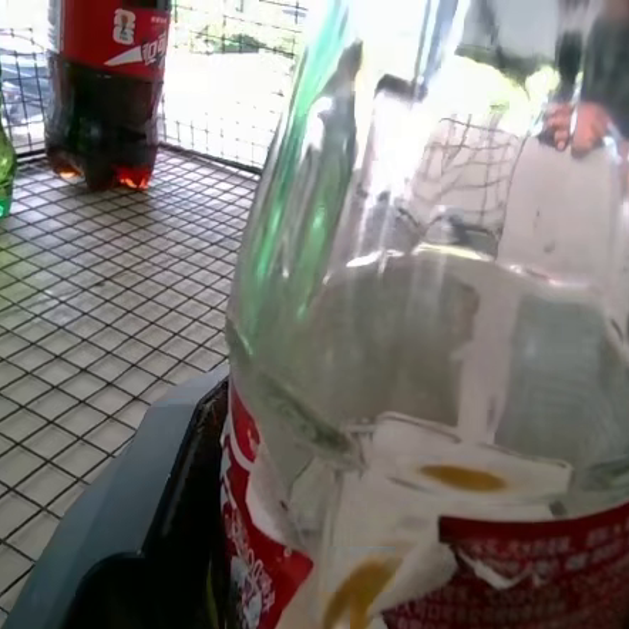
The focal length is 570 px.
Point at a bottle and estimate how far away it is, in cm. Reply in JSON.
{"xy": [108, 50], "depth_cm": 29.9}
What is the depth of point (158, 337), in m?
0.238
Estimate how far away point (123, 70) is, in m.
0.308
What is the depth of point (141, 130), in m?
0.339
